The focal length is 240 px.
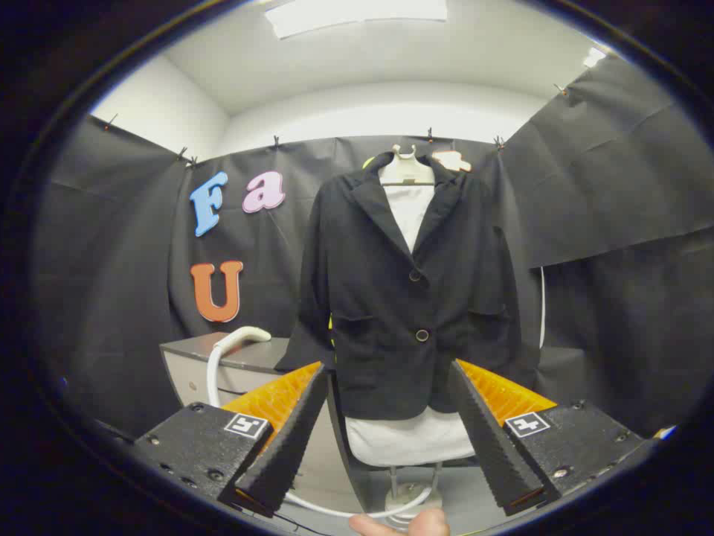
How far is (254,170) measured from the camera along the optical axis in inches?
39.62

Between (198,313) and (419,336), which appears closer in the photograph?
(419,336)

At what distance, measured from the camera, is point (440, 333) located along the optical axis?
0.402 meters

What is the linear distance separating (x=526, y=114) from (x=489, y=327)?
177.3 cm

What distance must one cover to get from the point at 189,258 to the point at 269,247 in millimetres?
477

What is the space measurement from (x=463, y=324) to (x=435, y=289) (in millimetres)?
93

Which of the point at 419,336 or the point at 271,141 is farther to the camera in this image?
the point at 271,141

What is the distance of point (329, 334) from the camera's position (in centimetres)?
49.9

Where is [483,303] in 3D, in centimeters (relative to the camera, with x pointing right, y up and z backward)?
(24.4, -7.9, -41.4)

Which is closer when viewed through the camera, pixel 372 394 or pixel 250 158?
pixel 372 394

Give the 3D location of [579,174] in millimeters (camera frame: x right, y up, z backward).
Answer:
(716, 371, -461)

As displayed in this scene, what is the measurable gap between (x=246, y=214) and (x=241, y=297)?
42.0cm

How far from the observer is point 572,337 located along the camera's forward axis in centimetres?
61.5

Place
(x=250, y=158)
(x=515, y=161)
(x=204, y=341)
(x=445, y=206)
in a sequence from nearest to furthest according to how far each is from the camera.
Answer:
(x=445, y=206), (x=204, y=341), (x=515, y=161), (x=250, y=158)

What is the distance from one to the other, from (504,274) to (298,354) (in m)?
0.470

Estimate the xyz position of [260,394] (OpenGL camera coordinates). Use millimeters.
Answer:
(-53, -73, -100)

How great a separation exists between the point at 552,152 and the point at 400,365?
0.977 meters

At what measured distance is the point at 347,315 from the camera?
0.427 meters

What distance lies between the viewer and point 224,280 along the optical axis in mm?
955

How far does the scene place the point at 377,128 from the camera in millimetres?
1049

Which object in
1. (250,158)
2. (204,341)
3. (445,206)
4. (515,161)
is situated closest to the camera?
(445,206)

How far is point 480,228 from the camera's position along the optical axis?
1.484ft

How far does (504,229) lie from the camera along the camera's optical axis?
0.951 metres
